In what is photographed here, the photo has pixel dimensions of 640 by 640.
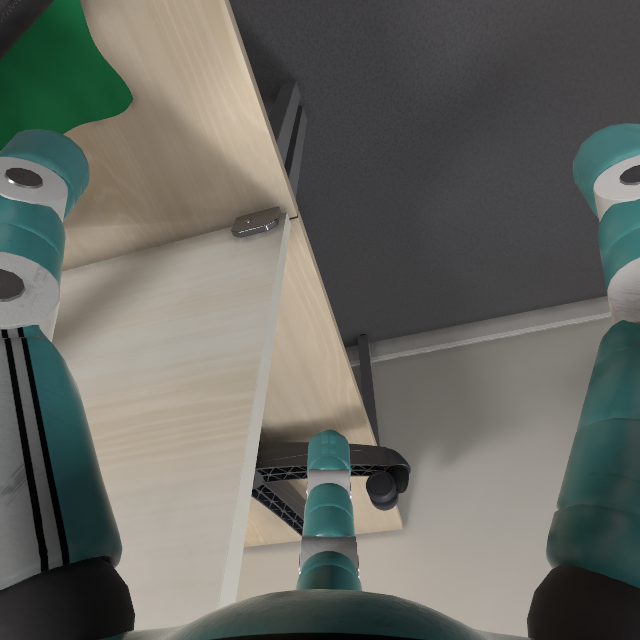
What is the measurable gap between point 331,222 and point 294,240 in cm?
82.4

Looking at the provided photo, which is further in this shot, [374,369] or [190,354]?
[374,369]

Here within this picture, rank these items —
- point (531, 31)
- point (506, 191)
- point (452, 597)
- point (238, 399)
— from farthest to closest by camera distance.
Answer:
point (506, 191) > point (531, 31) > point (452, 597) > point (238, 399)

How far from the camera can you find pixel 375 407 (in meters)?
1.379

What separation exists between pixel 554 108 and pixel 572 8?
0.733 ft

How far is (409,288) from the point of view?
5.038 ft

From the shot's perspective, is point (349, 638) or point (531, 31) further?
point (531, 31)

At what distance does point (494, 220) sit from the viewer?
4.476ft

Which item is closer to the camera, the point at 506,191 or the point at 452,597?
the point at 452,597

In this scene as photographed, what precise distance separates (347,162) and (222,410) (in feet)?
3.611

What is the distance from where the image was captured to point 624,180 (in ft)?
0.284

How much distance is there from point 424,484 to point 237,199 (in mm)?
1000

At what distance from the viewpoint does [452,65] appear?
109.5cm

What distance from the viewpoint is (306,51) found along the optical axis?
1.079 metres

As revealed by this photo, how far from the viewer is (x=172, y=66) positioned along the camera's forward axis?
17.83 inches

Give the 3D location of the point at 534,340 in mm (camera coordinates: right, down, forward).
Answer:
(763, 73, 1498)

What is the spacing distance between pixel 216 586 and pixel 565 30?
1.363 meters

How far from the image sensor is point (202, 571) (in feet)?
0.717

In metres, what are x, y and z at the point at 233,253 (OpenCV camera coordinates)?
(-0.103, -0.079, 0.499)

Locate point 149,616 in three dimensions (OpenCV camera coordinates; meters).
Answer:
(-0.084, 0.147, 0.209)

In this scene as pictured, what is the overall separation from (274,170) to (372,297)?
107.6 centimetres

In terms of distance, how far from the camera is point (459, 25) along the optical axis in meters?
1.041

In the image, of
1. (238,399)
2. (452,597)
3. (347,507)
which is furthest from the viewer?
(452,597)
